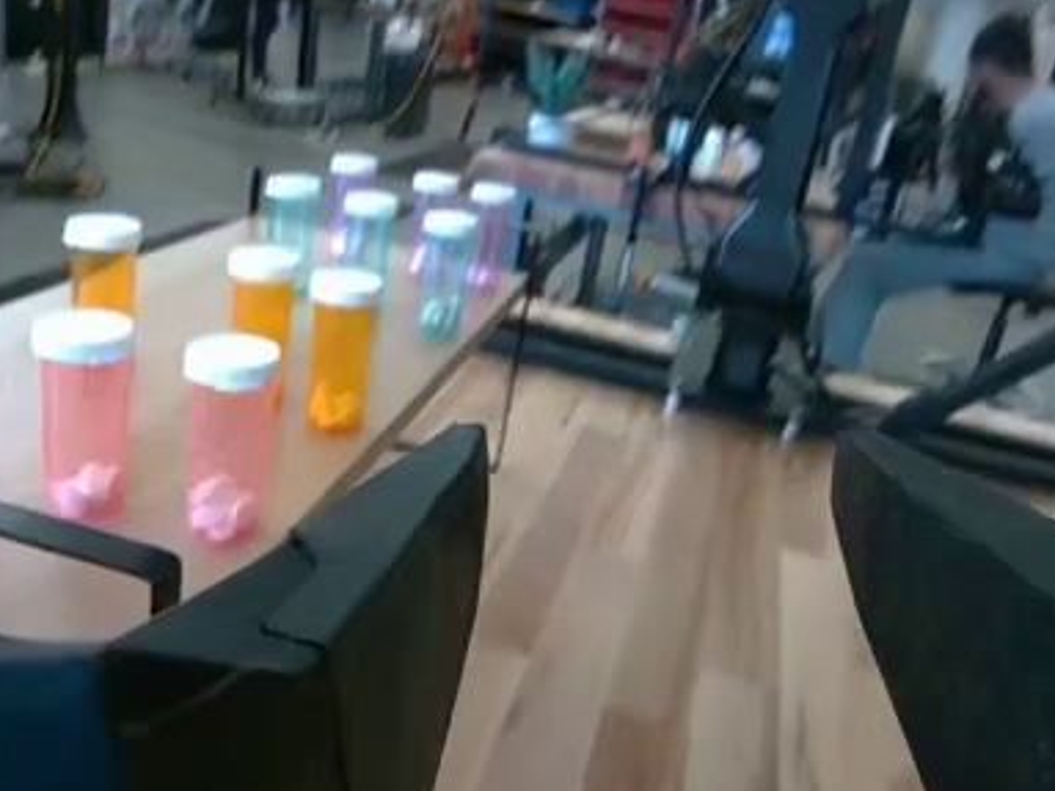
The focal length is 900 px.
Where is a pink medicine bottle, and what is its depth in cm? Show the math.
Location: (232, 362)
Endpoints: (232, 334), (232, 538)
Apparent size = 538 - 334 = 204 px
Physical size: about 6.3 cm
Distance = focal length * physical size / apparent size = 900 * 6.3 / 204 = 27.8 cm
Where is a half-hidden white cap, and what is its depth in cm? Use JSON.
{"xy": [78, 334], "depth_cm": 25.6}
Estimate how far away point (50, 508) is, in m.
0.27
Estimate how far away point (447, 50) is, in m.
4.75
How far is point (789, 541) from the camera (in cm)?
62.6
